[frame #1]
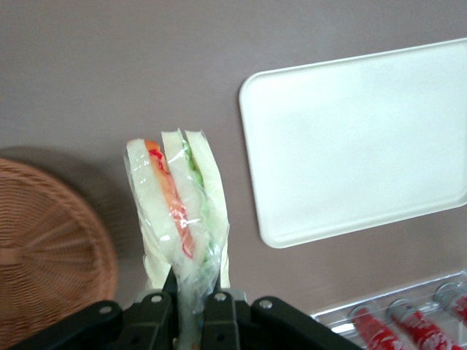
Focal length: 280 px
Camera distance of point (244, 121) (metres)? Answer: 0.396
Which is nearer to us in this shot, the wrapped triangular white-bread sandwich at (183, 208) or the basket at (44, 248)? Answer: wrapped triangular white-bread sandwich
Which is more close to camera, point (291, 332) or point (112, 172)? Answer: point (291, 332)
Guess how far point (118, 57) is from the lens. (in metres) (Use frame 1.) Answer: 0.358
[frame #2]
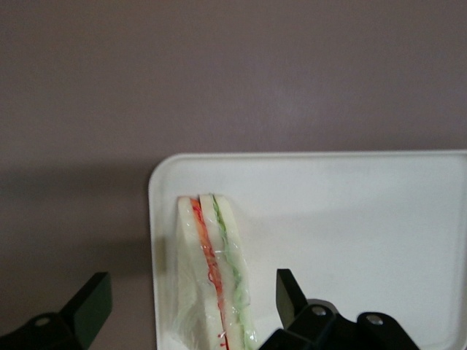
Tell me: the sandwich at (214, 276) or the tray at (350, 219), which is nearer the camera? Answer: sandwich
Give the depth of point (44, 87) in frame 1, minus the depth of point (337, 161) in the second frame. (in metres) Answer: 0.055
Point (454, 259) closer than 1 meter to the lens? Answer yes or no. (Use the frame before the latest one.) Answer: Yes.
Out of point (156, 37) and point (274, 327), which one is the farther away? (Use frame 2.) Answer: point (274, 327)
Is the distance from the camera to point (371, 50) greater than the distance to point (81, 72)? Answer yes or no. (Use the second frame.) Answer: Yes.
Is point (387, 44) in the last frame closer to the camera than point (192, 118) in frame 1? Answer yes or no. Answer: Yes.
